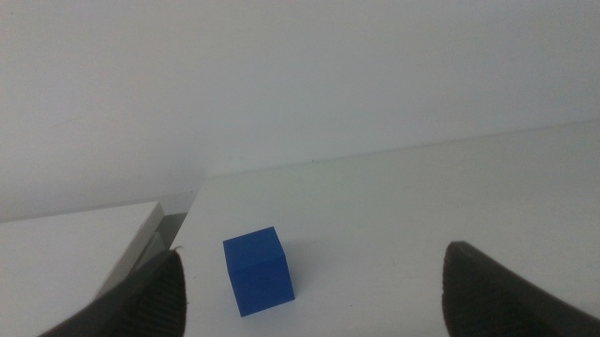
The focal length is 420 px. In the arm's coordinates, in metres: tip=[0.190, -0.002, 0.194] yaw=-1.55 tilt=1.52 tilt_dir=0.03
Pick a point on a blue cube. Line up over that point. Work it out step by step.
Blue cube: at (255, 256)
Going straight down, the gripper lands: below the image
Error right in the image ≈ -0.064 m
Error up in the image ≈ 0.206 m
Image right, in the arm's axes = (cos(yaw), sin(yaw)) = (cos(-1.55), sin(-1.55)) = (0.021, -1.000)
Image up, in the arm's axes = (-sin(yaw), cos(yaw)) = (1.000, 0.021)
Move = error right × image right + error up × image up = -0.064 × (0.021, -1.000) + 0.206 × (1.000, 0.021) = (0.205, 0.068) m
Target = tip + move = (0.190, -0.002) + (0.205, 0.068) = (0.395, 0.066) m
Length of the move = √(0.205² + 0.068²) = 0.216 m
Lined up to begin with (within 0.02 m)? 0.216 ≥ 0.02, so no
